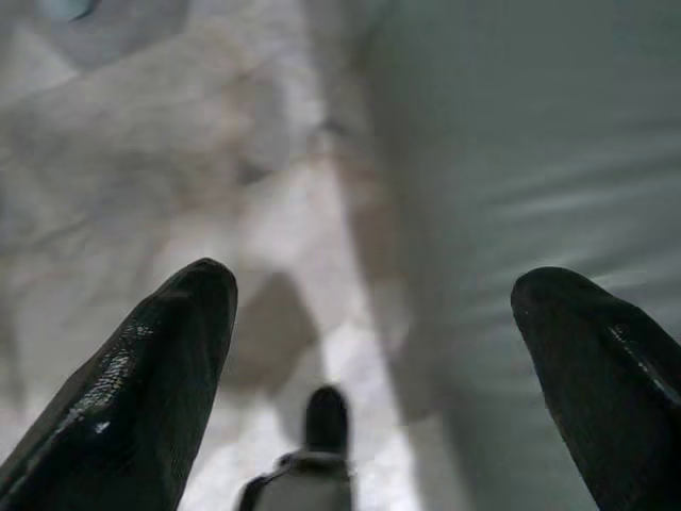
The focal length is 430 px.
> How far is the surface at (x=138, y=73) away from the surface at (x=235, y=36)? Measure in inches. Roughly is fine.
8 inches
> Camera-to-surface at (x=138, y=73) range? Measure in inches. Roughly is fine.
33 inches
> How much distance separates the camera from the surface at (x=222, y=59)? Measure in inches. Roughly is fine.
33 inches
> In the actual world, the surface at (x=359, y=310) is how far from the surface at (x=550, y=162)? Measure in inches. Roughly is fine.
19 inches
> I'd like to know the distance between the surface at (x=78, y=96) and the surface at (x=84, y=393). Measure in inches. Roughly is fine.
37 inches
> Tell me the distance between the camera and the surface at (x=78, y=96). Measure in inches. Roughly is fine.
32 inches
